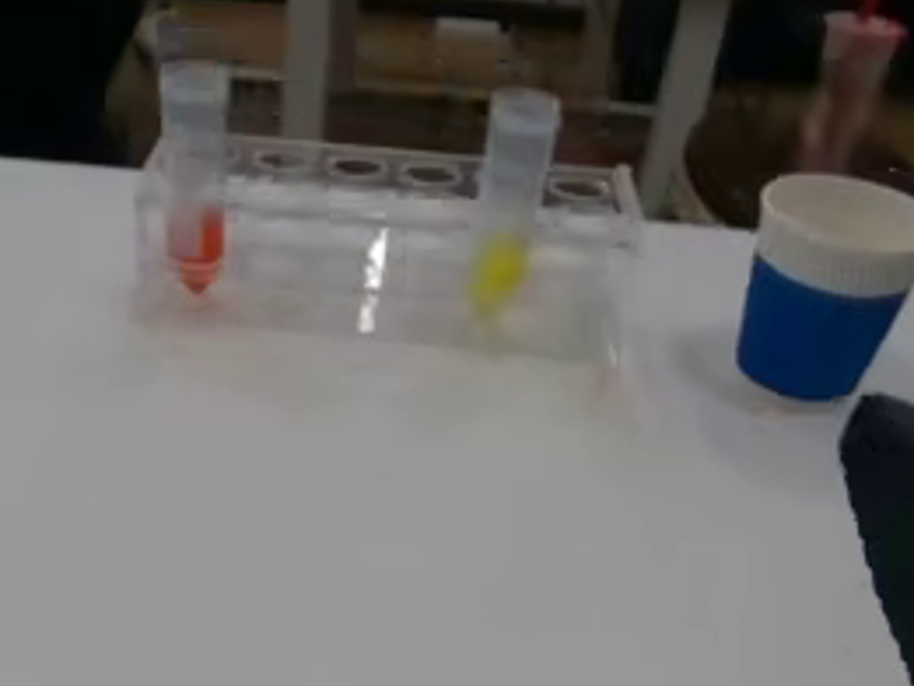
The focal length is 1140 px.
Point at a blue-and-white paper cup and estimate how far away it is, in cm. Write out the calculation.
Location: (845, 236)
Opposite edges: (822, 400), (860, 179)
Size in pixels = √((860 - 822)² + (400 - 179)²) = 224 px
True size ≈ 10.3 cm
Depth = focal length · true size / size in pixels = 1140 · 10.3 / 224 = 52.4 cm
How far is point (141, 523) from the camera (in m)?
0.460
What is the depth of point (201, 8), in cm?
328.9
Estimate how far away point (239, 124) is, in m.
2.602
